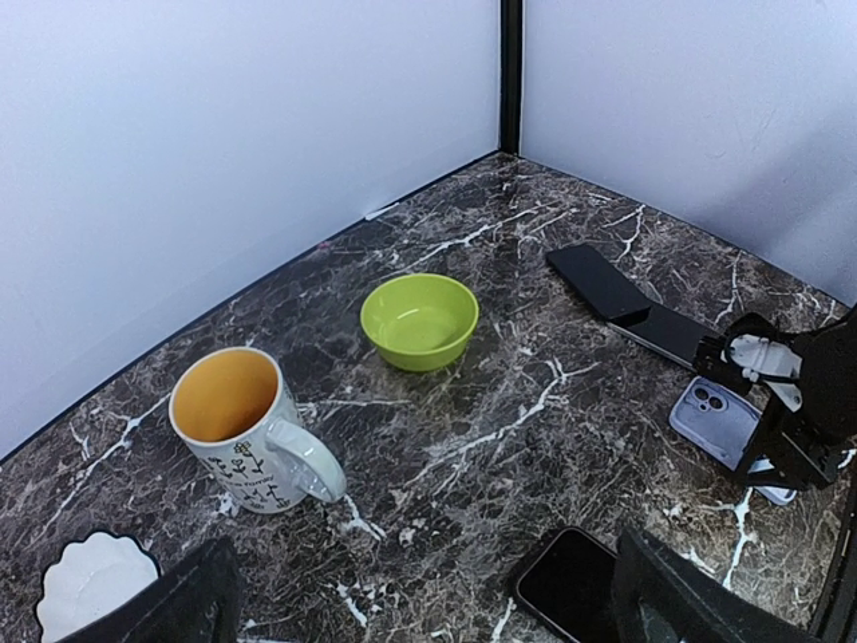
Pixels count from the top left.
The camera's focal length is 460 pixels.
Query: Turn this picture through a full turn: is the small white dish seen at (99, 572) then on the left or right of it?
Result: left
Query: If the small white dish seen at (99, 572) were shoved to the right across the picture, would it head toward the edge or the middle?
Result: the middle
